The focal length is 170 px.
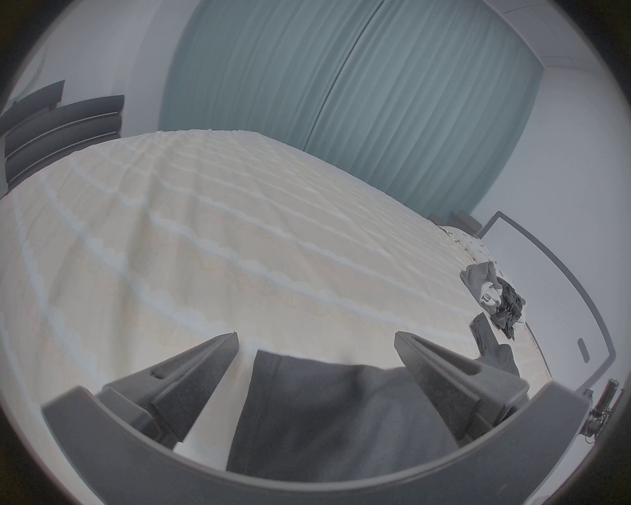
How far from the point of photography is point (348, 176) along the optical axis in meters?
0.933

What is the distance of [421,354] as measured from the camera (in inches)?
2.59

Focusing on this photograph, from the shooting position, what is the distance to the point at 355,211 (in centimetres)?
46.6

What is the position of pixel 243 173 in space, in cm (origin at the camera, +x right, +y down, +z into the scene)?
(-16.1, -18.1, 34.9)

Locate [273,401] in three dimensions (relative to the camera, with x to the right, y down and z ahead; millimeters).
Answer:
(-27, 97, 87)

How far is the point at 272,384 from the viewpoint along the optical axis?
0.314 feet

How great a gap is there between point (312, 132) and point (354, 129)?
0.341 metres

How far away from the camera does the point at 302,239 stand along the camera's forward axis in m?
0.252

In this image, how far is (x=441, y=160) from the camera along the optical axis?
1.178m

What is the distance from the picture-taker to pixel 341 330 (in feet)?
0.531

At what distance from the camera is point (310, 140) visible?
4.128 feet

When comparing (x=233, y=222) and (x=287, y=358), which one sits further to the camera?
(x=233, y=222)

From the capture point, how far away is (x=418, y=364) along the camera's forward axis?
0.066 meters

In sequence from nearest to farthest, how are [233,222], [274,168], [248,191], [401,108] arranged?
[233,222] < [248,191] < [274,168] < [401,108]

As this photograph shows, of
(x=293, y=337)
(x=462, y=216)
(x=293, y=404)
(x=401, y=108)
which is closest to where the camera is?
(x=293, y=404)

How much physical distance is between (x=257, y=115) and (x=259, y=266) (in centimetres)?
160.2

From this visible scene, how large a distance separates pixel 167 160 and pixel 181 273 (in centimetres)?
31.3

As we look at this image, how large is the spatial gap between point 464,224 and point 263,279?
1890 millimetres

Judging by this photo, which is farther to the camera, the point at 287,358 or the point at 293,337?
the point at 293,337

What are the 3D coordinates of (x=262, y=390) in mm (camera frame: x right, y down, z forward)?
(-34, 92, 91)

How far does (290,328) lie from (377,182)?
1.534 meters

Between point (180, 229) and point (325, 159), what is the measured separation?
1.423 meters

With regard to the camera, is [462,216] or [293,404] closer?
[293,404]
